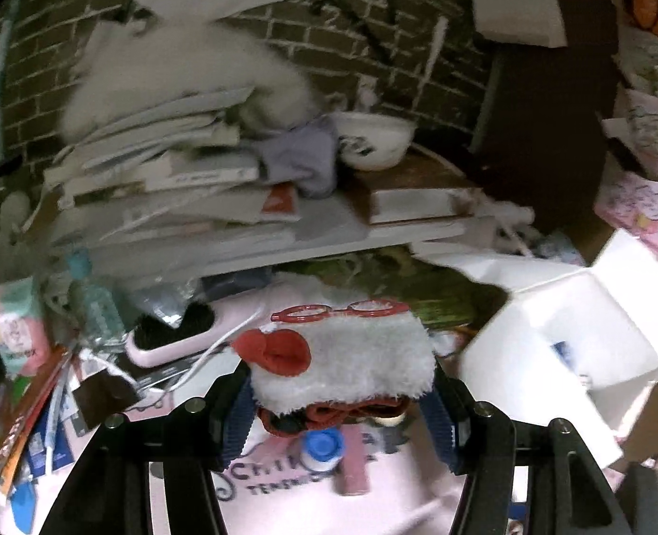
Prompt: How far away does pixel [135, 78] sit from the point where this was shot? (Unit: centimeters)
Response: Approximately 24.2cm.

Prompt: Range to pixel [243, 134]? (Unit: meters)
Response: Close to 0.334m.

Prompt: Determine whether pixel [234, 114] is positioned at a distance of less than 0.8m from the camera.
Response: yes

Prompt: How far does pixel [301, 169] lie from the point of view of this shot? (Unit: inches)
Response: I'd say 12.6in.

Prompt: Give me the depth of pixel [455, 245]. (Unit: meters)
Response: Pixel [455, 245] sits about 0.345m away.

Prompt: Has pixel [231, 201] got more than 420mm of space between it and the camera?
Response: no

